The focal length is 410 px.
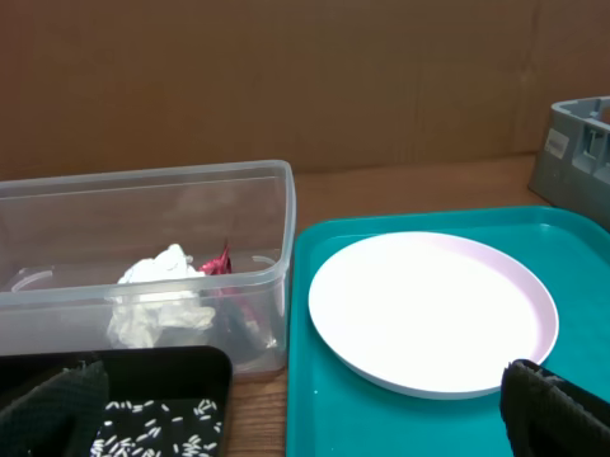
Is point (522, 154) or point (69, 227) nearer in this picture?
point (69, 227)

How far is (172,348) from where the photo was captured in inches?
10.39

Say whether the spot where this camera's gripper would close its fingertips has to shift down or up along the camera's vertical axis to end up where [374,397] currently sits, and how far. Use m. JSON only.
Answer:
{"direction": "down", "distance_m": 0.080}

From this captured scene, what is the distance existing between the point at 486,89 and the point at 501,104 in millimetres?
34

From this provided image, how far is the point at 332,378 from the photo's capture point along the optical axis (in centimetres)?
29.1

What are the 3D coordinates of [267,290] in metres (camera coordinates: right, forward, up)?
(-0.022, 0.247, -0.037)

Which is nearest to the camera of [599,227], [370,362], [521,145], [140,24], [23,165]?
[370,362]

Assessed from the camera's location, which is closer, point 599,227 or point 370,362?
point 370,362

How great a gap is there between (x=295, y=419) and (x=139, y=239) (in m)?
0.269

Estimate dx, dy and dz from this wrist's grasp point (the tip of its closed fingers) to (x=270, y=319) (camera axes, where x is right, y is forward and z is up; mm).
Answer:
(-22, 173, -25)

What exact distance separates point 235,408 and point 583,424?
24.7 centimetres

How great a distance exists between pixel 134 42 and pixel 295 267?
0.384 metres

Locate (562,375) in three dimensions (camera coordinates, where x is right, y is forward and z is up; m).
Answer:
(0.175, 0.278, -0.100)

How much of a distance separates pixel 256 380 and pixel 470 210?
0.293 meters

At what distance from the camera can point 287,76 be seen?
55.6 cm

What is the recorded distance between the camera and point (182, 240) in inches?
17.11

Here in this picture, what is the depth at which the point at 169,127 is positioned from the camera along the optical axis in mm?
600

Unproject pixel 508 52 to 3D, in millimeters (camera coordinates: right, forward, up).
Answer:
(269, 541, 232)

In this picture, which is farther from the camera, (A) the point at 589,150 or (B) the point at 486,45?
(B) the point at 486,45

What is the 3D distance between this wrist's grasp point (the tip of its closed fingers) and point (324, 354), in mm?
225

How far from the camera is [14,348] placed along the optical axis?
0.274 m

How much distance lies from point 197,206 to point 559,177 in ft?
1.401

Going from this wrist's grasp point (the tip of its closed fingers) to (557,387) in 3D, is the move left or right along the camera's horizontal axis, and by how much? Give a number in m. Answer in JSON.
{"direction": "right", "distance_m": 0.048}

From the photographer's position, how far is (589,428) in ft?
0.220

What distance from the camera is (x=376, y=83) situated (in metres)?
0.558

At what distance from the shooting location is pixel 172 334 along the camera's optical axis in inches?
10.54

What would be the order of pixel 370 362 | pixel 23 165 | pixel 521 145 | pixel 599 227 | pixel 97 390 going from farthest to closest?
pixel 23 165, pixel 521 145, pixel 599 227, pixel 370 362, pixel 97 390
